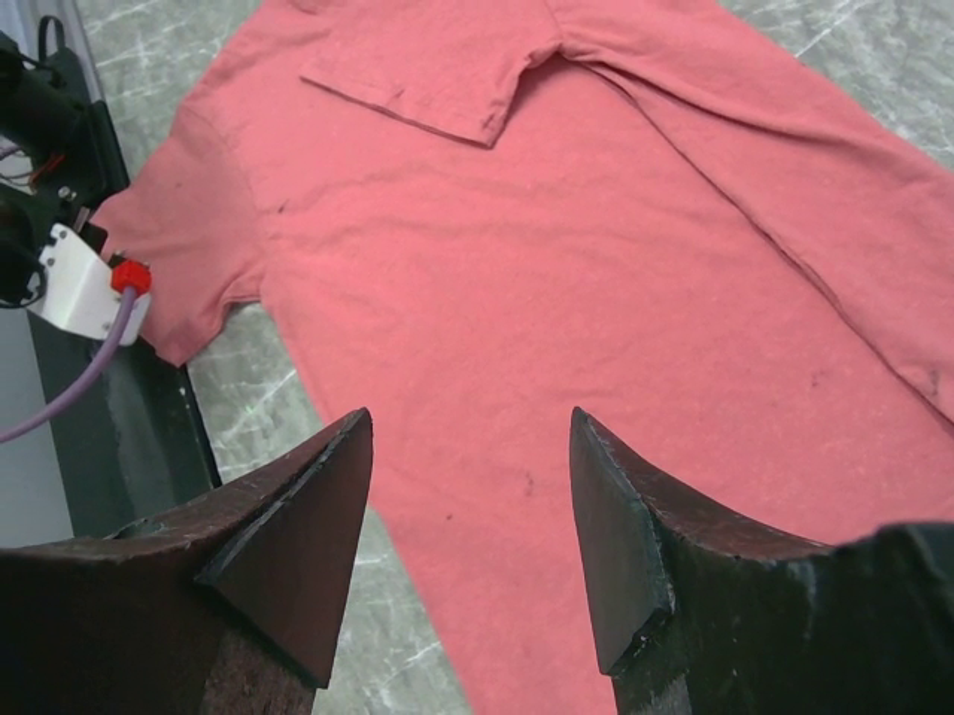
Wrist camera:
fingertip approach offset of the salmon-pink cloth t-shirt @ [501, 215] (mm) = 253
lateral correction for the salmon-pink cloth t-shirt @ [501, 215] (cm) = 1.2 to the right
